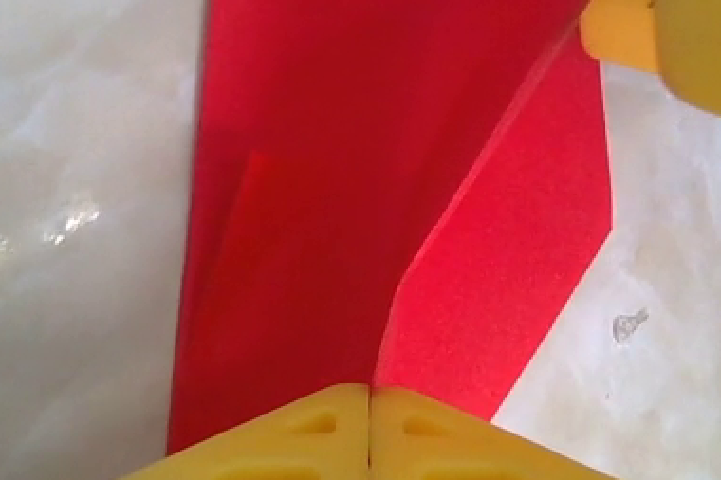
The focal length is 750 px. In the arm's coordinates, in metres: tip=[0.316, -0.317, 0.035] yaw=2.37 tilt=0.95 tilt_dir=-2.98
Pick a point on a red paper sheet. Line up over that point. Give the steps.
Red paper sheet: at (378, 16)
Where the gripper would land: (282, 415)
Offset right in the image ~ 0.015 m
Offset up in the image ~ 0.068 m
Image right, in the arm's axes = (cos(yaw), sin(yaw)) = (cos(2.37), sin(2.37)) = (-0.717, 0.697)
Image up, in the arm's axes = (-sin(yaw), cos(yaw)) = (-0.697, -0.717)
Move = offset right * image right + offset up * image up = 0.015 * (-0.717, 0.697) + 0.068 * (-0.697, -0.717) = (-0.058, -0.038) m
Target = tip + move = (0.316, -0.317) + (-0.058, -0.038) = (0.258, -0.355) m
Length of the move = sqrt((-0.058)**2 + (-0.038)**2) = 0.069 m
Already lined up (within 0.02 m)? 0.069 >= 0.02, so no
